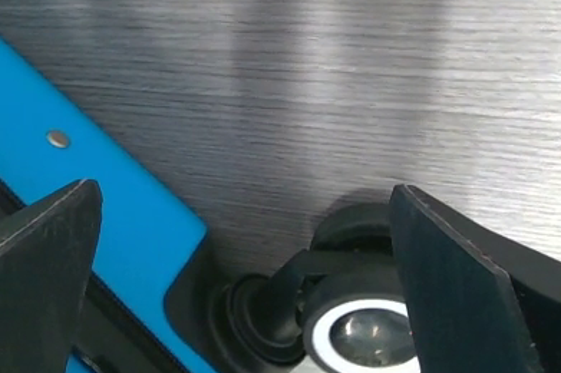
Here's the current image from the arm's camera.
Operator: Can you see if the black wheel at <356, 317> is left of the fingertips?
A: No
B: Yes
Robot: A: No
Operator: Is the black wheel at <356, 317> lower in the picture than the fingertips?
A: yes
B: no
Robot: A: yes
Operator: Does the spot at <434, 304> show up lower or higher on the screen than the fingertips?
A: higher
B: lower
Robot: B: lower
